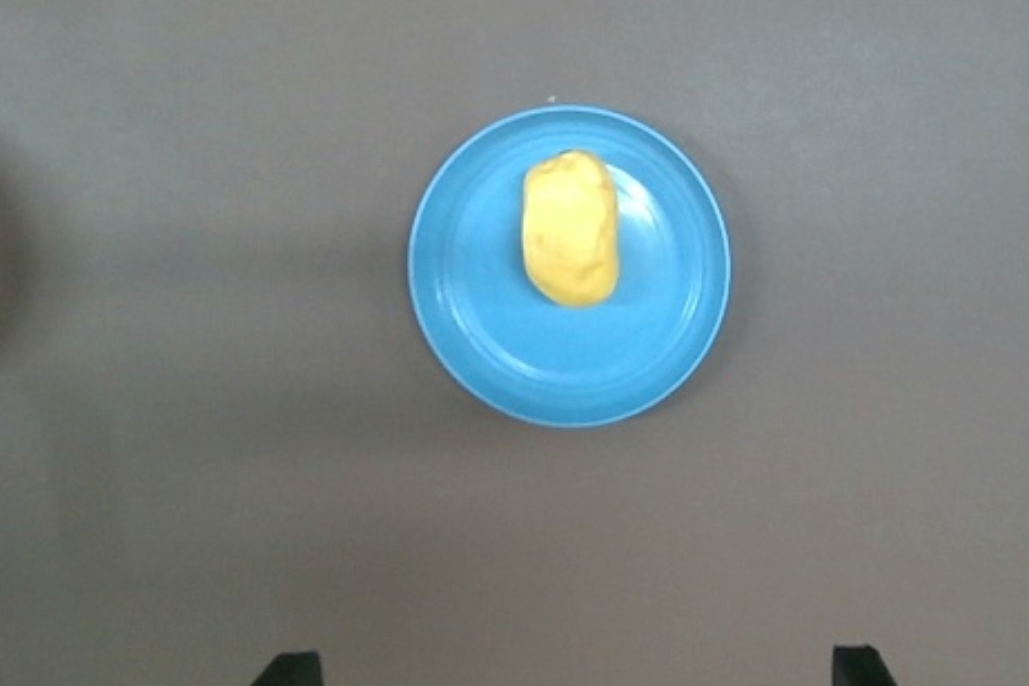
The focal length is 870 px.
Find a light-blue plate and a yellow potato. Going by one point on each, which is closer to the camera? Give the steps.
Light-blue plate: at (553, 366), depth ≈ 55.5 cm
Yellow potato: at (569, 194), depth ≈ 49.0 cm
Compare the depths: 49.0 < 55.5
Closer: yellow potato
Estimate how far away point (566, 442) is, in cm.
57.3
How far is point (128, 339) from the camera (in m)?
0.57
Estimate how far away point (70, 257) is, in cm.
55.6
